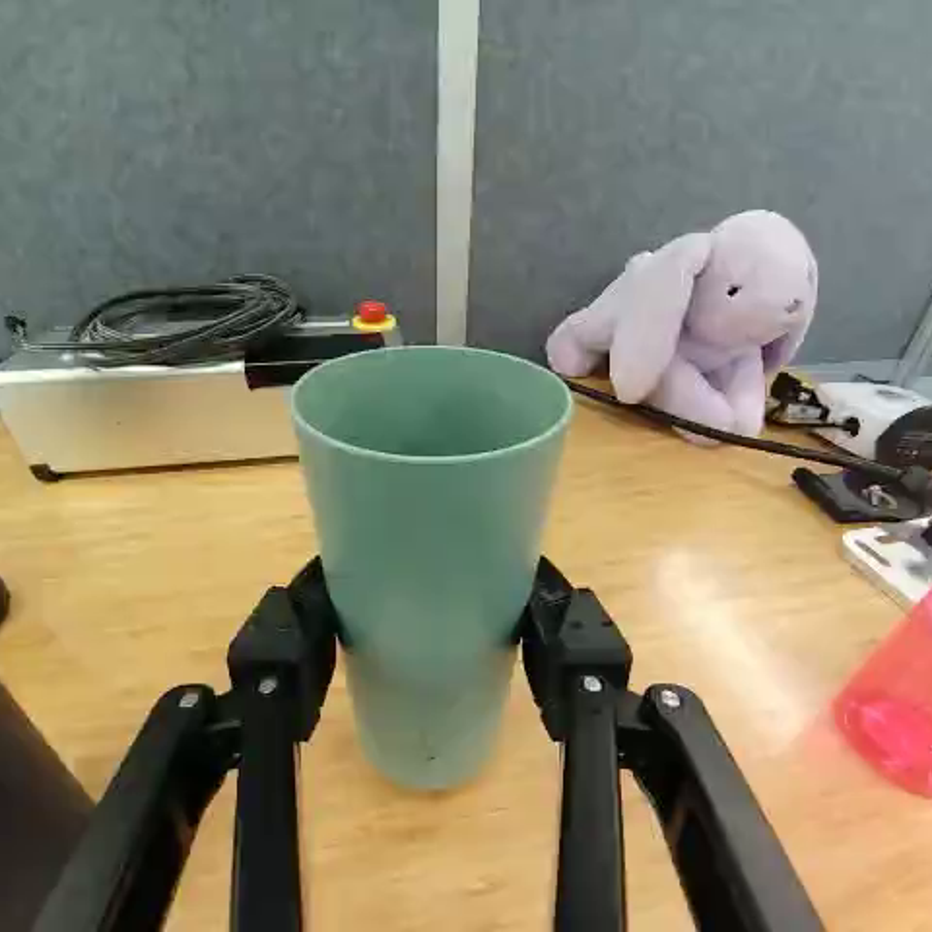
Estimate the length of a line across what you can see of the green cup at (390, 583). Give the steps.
Real size ≈ 14.1 cm
Edges: (359, 725), (444, 348)
Size in pixels = √((444 − 359)² + (725 − 348)²) = 386 px
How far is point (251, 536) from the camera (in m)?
0.367
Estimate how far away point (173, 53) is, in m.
0.421
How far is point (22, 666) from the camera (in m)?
0.273
